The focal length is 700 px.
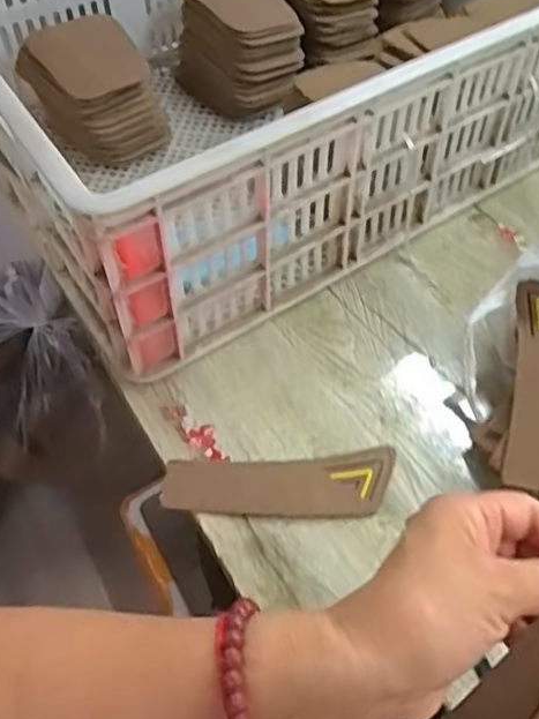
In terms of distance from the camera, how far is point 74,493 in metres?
0.96

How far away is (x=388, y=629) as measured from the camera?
0.28 m

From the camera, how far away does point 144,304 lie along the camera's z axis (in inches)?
18.85

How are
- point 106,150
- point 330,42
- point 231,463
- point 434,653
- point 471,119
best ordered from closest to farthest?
point 434,653
point 231,463
point 471,119
point 106,150
point 330,42

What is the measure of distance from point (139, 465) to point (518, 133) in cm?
62.6

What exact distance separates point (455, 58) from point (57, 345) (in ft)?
2.13

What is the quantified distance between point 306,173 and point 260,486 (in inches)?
8.59

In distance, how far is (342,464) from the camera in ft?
1.62

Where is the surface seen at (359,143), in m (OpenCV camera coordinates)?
(0.066, -0.158, 0.492)

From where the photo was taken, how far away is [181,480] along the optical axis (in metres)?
0.49

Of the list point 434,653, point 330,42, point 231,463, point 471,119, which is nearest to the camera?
point 434,653

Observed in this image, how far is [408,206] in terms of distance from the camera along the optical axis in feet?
1.99

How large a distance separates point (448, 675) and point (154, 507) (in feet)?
2.09

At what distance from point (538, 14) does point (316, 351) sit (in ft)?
1.04

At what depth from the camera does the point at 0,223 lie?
1700mm

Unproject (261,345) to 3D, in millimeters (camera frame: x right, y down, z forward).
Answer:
(-6, -13, 561)

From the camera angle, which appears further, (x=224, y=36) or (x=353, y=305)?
(x=224, y=36)

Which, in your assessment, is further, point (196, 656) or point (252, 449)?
point (252, 449)

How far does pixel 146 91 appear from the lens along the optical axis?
2.093 feet

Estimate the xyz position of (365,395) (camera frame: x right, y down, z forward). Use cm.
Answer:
(7.3, 2.5, 53.7)

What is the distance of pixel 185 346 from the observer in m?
0.55

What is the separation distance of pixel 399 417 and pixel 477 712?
21.9 centimetres

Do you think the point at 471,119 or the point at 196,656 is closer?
the point at 196,656
